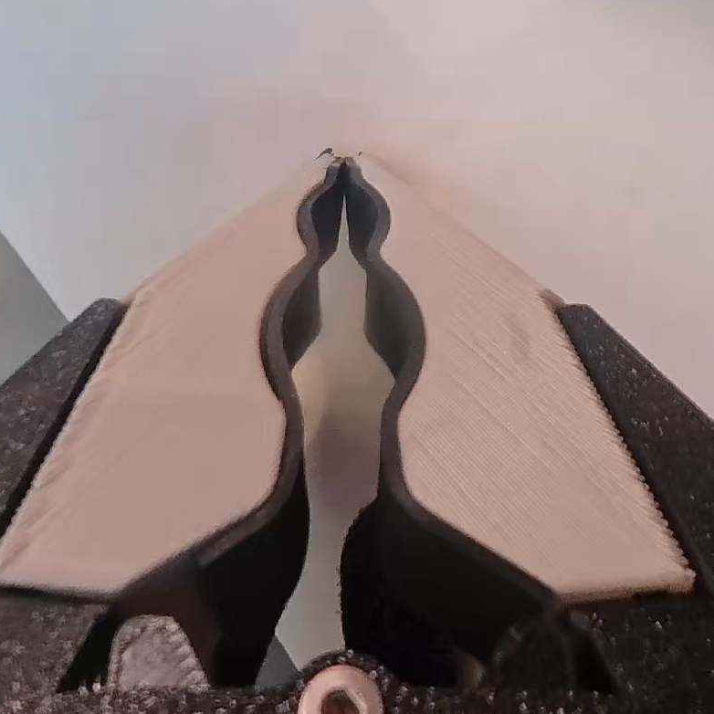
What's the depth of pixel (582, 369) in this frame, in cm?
It's about 8.9 cm away.
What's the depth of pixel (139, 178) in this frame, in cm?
It's about 15.2 cm away.
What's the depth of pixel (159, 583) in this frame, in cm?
It's about 6.8 cm away.
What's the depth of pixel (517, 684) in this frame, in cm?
It's about 6.2 cm away.
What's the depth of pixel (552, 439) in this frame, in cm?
It's about 8.1 cm away.
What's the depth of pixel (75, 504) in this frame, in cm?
It's about 7.4 cm away.
